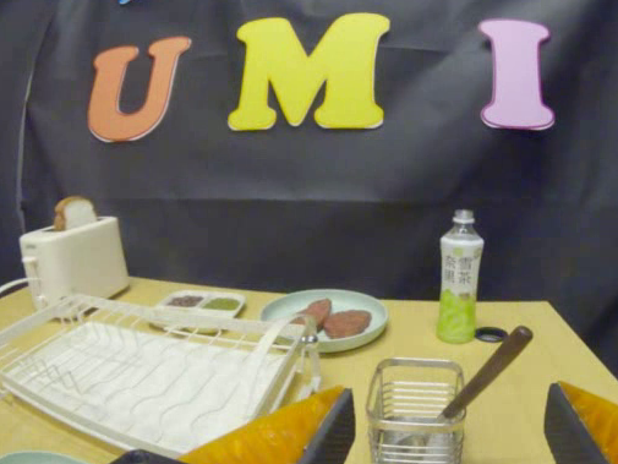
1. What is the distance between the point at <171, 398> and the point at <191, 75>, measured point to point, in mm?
779 millimeters
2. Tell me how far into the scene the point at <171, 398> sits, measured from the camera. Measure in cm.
38.4 centimeters
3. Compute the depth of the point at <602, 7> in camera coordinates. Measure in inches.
23.6 inches
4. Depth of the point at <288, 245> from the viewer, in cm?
87.1 centimeters
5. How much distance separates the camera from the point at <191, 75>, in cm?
84.6 centimeters
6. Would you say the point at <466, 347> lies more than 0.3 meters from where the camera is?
Yes
